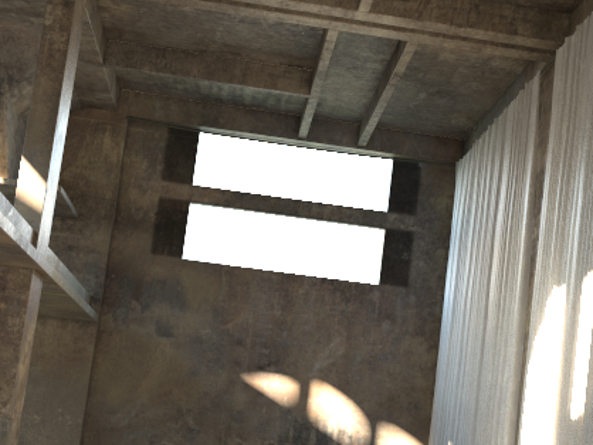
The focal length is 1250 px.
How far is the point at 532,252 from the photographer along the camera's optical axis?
2143 centimetres

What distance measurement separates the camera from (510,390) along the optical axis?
2099cm

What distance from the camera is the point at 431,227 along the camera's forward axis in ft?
98.4

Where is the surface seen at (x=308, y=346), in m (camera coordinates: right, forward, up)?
(0.29, 29.31, -2.93)

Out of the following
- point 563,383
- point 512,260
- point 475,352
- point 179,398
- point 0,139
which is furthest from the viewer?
point 179,398

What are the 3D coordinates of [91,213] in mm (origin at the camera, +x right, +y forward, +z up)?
(-4699, 29186, 196)

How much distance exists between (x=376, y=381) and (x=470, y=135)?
246 inches

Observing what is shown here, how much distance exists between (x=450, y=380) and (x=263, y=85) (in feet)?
24.5

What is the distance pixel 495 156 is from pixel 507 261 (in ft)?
10.6

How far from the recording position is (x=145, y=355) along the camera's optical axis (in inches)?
1143

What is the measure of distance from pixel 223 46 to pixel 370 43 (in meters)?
3.22

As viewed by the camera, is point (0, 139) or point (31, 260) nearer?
point (31, 260)

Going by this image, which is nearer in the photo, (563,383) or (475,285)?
(563,383)

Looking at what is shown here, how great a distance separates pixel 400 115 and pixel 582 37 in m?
9.57

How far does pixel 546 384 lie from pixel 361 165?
41.0m

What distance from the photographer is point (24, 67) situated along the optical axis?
2521cm

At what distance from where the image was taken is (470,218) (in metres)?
26.8

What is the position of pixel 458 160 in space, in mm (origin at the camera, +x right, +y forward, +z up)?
(3930, 29973, 1484)

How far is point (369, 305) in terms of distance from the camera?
97.0 ft

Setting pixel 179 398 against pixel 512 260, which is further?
pixel 179 398

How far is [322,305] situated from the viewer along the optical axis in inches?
1161

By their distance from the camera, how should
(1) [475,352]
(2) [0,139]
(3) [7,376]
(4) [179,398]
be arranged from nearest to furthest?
1. (3) [7,376]
2. (1) [475,352]
3. (2) [0,139]
4. (4) [179,398]

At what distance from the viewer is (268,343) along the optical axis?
2926cm
